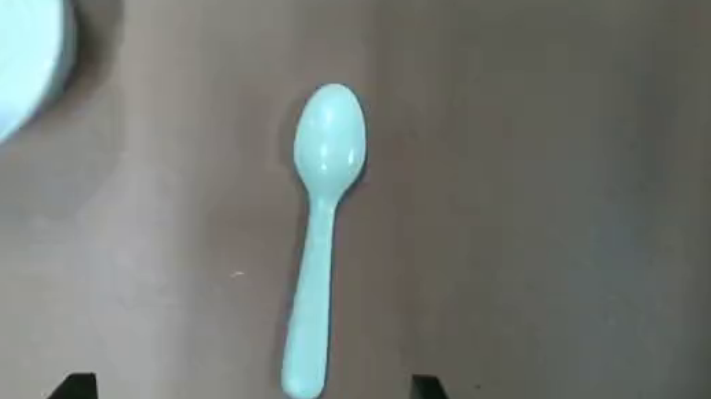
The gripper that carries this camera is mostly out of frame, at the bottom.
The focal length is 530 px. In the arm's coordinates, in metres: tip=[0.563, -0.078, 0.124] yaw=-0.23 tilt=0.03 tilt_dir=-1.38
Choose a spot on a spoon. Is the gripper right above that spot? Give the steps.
Spoon: pixel (330, 136)
Where the gripper would land: (270, 271)
Offset right in the picture ≈ 0.030 m
Offset up in the picture ≈ 0.070 m
Picture right, in the arm's axes = (cos(yaw), sin(yaw)) = (cos(-0.23), sin(-0.23)) = (0.974, -0.228)
Picture up, in the arm's axes = (-sin(yaw), cos(yaw)) = (0.228, 0.974)
Move = offset right × picture right + offset up × picture up = 0.030 × (0.974, -0.228) + 0.070 × (0.228, 0.974) = (0.045, 0.061) m
Target = tip + move = (0.563, -0.078) + (0.045, 0.061) = (0.608, -0.017) m
Length of the move = √(0.045² + 0.061²) = 0.076 m
Lined up (within 0.02 m)? 0.076 ≥ 0.02, so no
